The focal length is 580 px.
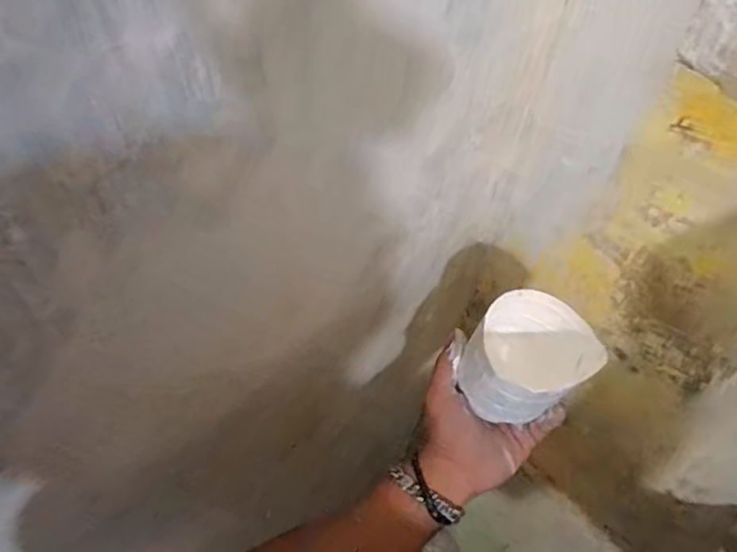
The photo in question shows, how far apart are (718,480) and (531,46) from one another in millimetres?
450

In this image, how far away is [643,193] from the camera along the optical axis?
0.448 metres

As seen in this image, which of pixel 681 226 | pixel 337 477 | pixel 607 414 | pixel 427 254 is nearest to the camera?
pixel 681 226

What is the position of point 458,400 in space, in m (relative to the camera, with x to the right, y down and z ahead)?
(0.076, 0.105, 0.480)

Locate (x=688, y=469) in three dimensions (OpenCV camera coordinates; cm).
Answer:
(32.6, 19.6, 57.1)

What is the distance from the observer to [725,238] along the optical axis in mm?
412

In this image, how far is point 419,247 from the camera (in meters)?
0.542

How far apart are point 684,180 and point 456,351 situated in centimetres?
21.9

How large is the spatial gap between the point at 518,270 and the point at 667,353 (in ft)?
0.553

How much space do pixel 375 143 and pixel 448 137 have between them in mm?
88

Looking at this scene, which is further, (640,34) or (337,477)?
(337,477)

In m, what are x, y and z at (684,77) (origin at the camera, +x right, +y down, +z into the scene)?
(0.208, -0.130, 0.376)

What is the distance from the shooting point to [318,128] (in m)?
0.321

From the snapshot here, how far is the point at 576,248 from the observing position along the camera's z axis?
540 mm

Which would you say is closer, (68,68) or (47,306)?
(68,68)

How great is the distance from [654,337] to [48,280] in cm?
47.8

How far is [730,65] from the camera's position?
0.343 metres

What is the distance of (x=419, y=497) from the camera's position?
46.1 cm

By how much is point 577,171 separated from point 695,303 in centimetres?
14.4

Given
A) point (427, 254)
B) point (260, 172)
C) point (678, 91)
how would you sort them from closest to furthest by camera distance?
point (260, 172) → point (678, 91) → point (427, 254)

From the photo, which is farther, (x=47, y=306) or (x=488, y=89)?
(x=488, y=89)

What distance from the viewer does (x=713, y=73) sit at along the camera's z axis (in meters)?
0.356

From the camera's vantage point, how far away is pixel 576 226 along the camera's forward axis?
1.724 ft
